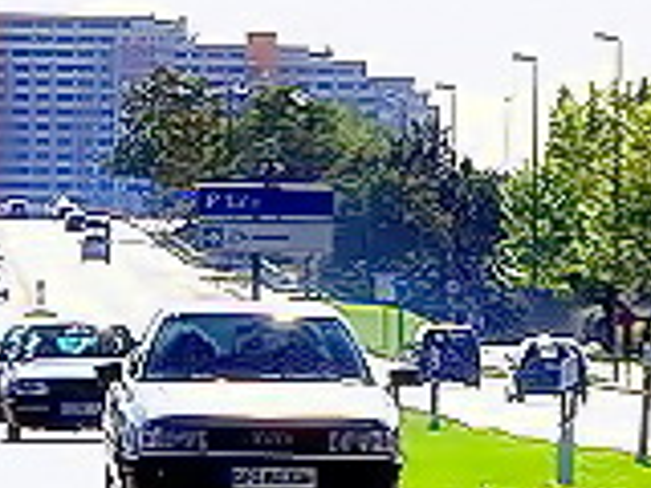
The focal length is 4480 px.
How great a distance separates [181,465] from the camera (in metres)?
27.7

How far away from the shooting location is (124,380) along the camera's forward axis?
29.7 metres

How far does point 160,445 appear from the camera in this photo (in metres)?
27.7

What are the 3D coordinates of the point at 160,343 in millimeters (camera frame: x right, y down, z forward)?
(-1079, 653, 29290)

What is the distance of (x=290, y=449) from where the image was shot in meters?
27.8

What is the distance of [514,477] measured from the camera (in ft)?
130

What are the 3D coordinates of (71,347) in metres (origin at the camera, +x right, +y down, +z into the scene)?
(-3.29, 1.34, 57.89)

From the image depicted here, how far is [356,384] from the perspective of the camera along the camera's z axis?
28.8 meters

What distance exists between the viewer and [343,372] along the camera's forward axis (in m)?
29.1

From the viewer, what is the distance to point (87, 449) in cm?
5014

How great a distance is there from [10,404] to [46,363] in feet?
4.62

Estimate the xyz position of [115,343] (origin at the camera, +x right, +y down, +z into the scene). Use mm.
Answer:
(-2565, 1220, 54767)

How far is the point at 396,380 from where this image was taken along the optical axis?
1300 inches
